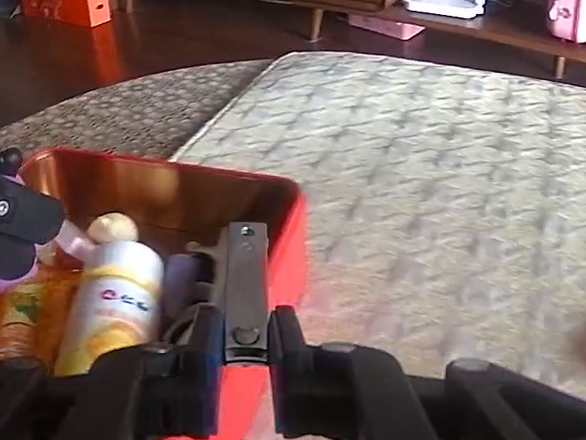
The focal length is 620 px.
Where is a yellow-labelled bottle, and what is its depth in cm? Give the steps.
Pixel: (116, 299)
Edge pixels: (73, 301), (158, 325)
Size in pixels = sqrt((158 - 73)**2 + (325 - 301)**2) = 88 px
Physical size ~ 4.3 cm
Depth = focal length * physical size / size in pixels = 620 * 4.3 / 88 = 30.3 cm
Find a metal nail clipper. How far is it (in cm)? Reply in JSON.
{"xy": [244, 281], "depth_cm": 14.4}
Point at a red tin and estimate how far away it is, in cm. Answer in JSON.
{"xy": [178, 182], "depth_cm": 37.6}
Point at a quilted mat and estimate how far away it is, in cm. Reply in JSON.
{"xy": [510, 191], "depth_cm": 42.7}
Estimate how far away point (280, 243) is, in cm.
30.0
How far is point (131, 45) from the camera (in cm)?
212.1
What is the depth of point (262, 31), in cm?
210.2
